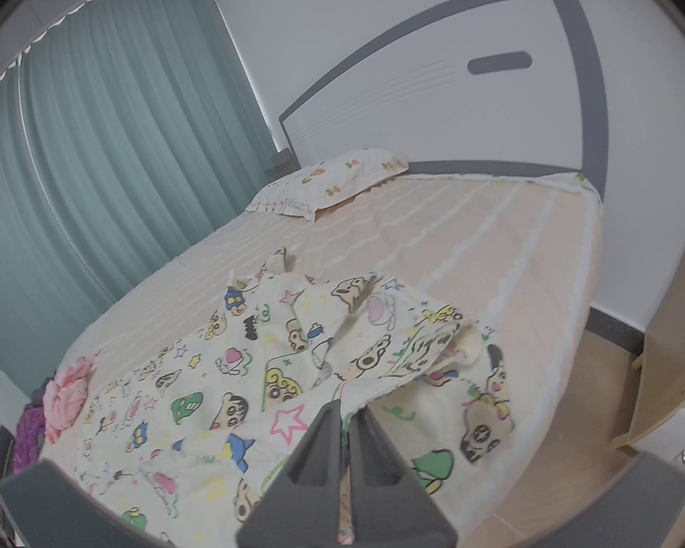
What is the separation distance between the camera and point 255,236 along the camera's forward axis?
2.126 feet

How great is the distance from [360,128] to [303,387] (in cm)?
87.9

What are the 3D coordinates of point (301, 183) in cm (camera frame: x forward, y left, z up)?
(60.7, 11.9, 26.5)

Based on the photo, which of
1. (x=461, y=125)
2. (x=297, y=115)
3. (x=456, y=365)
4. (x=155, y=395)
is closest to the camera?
(x=456, y=365)

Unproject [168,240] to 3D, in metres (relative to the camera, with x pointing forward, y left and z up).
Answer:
(1.245, 1.203, 0.255)

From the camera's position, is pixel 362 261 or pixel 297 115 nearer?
pixel 362 261

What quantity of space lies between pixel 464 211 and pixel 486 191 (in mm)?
112

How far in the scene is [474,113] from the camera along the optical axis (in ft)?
1.386

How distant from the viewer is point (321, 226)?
1.630 feet

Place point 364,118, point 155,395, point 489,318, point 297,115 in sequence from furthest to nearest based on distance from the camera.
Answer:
1. point 297,115
2. point 364,118
3. point 155,395
4. point 489,318

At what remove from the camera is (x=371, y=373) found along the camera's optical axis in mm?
170

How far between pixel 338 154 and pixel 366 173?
0.404m

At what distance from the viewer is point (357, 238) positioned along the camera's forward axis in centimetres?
38.4

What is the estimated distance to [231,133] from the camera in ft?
4.300

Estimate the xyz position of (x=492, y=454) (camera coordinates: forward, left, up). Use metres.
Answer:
(0.094, -0.099, -0.114)

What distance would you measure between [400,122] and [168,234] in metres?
1.531

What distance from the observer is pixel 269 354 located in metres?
0.210

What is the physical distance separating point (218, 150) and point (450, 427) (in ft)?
5.928

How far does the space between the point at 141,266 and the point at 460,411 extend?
5.951 ft

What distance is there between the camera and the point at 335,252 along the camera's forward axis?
367 mm

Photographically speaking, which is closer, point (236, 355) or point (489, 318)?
point (489, 318)

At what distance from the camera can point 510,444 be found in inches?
3.74

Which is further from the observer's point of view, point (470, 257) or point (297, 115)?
point (297, 115)
